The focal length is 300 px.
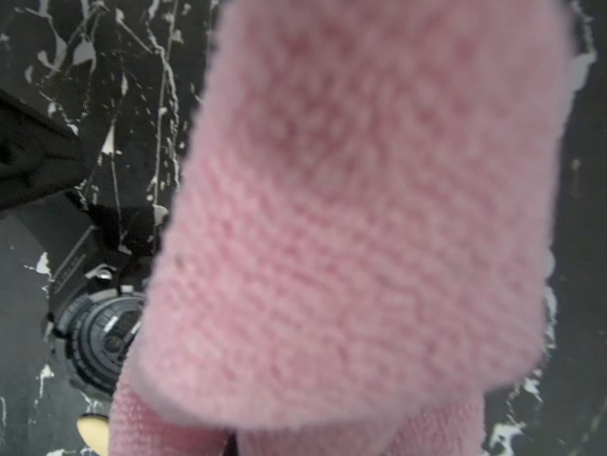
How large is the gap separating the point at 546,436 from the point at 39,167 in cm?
19.8

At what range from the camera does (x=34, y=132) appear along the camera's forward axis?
0.08 metres

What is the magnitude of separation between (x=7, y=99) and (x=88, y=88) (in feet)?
0.15

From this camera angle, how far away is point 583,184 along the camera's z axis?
0.11 m

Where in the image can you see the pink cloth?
(351, 237)

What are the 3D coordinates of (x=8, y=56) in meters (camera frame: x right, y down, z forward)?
(-0.119, -0.064, 0.111)

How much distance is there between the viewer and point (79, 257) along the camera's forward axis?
4.14 inches

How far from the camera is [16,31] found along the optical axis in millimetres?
110

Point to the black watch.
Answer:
[100, 329]

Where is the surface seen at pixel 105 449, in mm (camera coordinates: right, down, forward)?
(-86, 89, 122)

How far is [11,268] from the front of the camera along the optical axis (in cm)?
11.7

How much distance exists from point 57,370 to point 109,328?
50 mm

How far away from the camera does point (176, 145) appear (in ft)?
0.37

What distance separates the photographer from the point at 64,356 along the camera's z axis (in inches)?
3.71

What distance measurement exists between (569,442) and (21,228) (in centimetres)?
23.5

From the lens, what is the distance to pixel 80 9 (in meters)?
0.11
